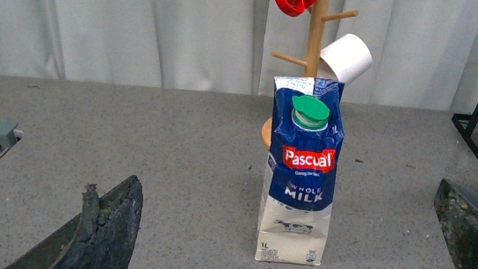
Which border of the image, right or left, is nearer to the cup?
right
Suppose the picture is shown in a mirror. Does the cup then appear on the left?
yes
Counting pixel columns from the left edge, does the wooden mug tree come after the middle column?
yes
